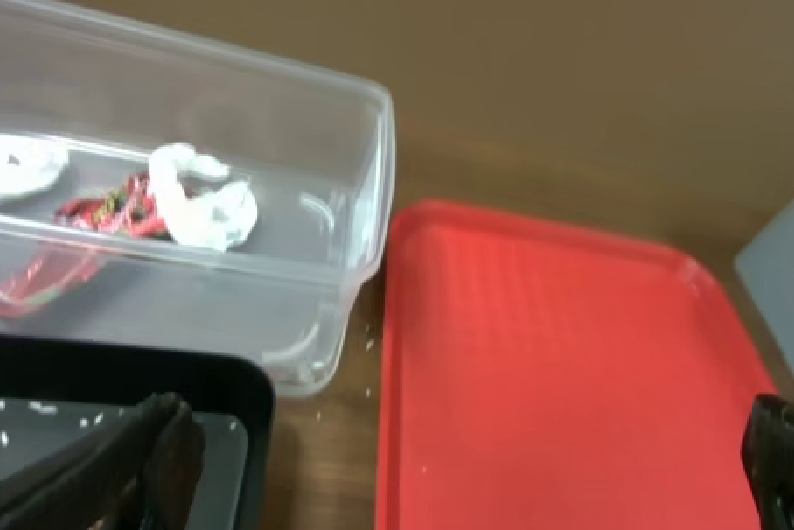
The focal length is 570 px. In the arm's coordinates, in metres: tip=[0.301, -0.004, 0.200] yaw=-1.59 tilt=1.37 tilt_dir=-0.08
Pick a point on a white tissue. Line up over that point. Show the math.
White tissue: pixel (210, 221)
Spot straight below the gripper: below the picture
Error right in the picture ≈ -0.116 m
Error up in the picture ≈ 0.225 m
Picture right, in the arm's axes = (cos(yaw), sin(yaw)) = (cos(-1.59), sin(-1.59)) = (-0.019, -1.000)
Picture up, in the arm's axes = (-sin(yaw), cos(yaw)) = (1.000, -0.019)
Move = error right * picture right + error up * picture up = -0.116 * (-0.019, -1.000) + 0.225 * (1.000, -0.019) = (0.227, 0.112) m
Target = tip + move = (0.301, -0.004) + (0.227, 0.112) = (0.528, 0.108) m
Distance to move = sqrt(0.227^2 + 0.112^2) = 0.253 m
Lined up already (within 0.02 m)? 0.253 >= 0.02, so no
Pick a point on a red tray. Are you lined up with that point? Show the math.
Red tray: pixel (574, 378)
Spot straight below the gripper: below the picture
Error right in the picture ≈ 0.139 m
Error up in the picture ≈ 0.187 m
Picture right, in the arm's axes = (cos(yaw), sin(yaw)) = (cos(-1.59), sin(-1.59)) = (-0.019, -1.000)
Picture up, in the arm's axes = (-sin(yaw), cos(yaw)) = (1.000, -0.019)
Move = error right * picture right + error up * picture up = 0.139 * (-0.019, -1.000) + 0.187 * (1.000, -0.019) = (0.184, -0.143) m
Target = tip + move = (0.301, -0.004) + (0.184, -0.143) = (0.485, -0.147) m
Distance to move = sqrt(0.184^2 + (-0.143)^2) = 0.233 m
Lined up (within 0.02 m)? 0.233 >= 0.02, so no
